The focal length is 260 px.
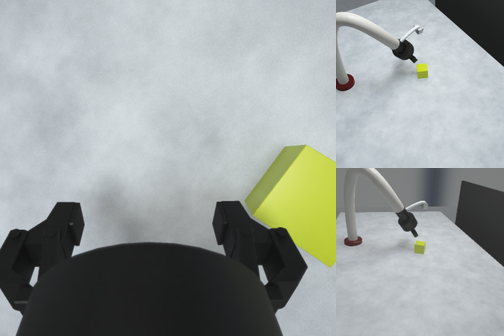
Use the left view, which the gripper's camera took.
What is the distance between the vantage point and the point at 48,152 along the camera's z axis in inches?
8.86

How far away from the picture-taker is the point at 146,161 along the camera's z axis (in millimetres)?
209

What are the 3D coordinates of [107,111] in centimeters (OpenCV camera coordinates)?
(-5.0, -4.7, 21.3)

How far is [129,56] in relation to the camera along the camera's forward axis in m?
0.207

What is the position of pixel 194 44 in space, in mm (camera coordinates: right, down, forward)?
(19, -91, 197)

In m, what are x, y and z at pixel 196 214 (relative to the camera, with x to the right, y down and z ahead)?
(0.021, 0.036, 0.204)

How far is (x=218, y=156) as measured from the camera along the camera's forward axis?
0.652 ft

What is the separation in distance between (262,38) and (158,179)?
0.125 m

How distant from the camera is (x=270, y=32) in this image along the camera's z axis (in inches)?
7.38

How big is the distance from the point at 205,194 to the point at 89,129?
0.108 metres

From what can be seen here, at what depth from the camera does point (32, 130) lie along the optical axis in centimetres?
22.7

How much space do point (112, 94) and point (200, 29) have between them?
0.270ft

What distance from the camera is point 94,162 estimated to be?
21.7 cm

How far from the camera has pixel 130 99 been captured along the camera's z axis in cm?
20.9

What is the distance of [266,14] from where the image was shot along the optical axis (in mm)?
187

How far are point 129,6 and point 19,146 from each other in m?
0.152
